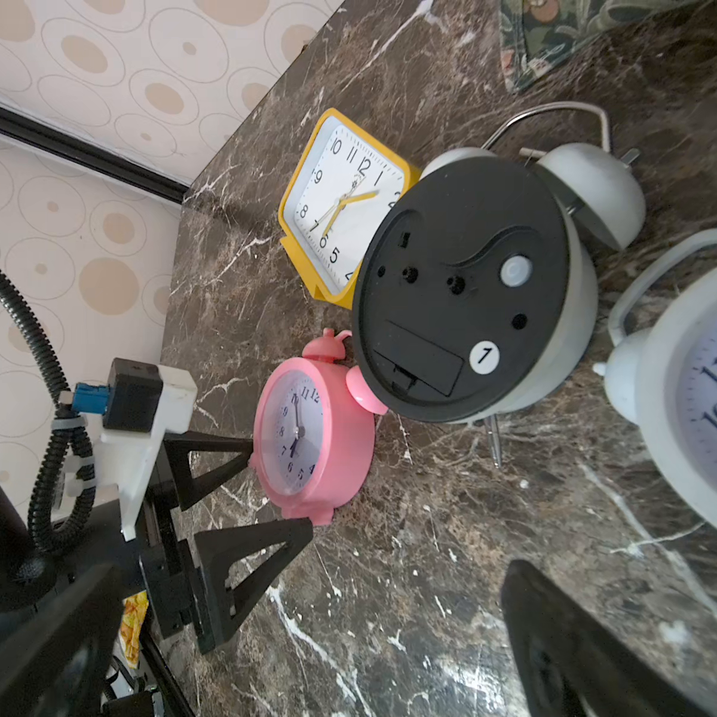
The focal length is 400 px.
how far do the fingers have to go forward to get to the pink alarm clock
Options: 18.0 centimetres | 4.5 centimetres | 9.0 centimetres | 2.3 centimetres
18.0 centimetres
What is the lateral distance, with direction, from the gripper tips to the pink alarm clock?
0.1 centimetres right
